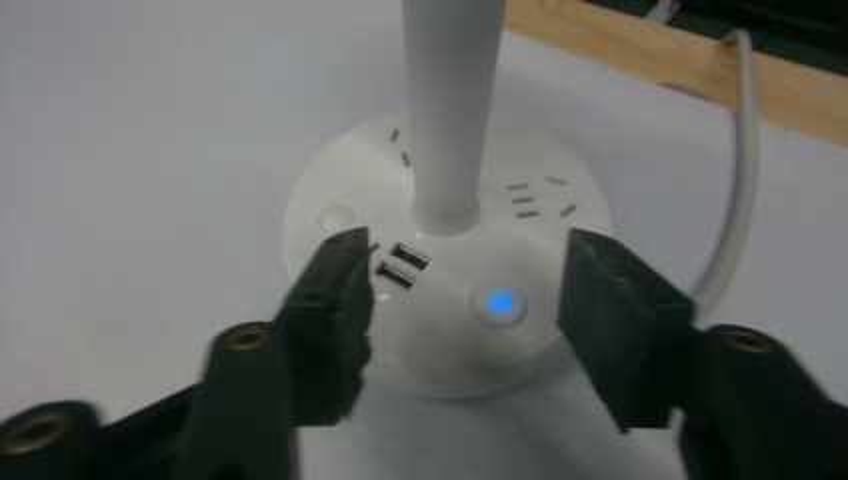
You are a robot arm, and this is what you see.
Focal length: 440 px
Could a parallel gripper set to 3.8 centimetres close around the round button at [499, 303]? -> Yes
